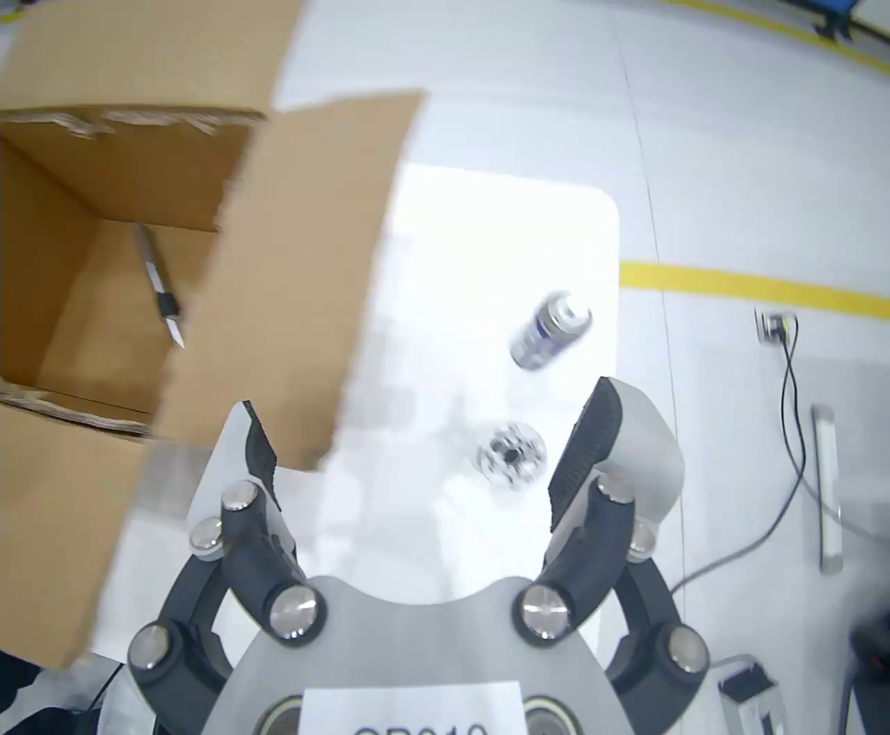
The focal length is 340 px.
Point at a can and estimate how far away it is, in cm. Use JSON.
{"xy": [560, 320], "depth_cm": 26.1}
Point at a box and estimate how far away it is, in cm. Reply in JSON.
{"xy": [134, 111], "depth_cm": 22.5}
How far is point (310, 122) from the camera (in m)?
0.21
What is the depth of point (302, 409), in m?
0.17
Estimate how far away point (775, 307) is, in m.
1.01
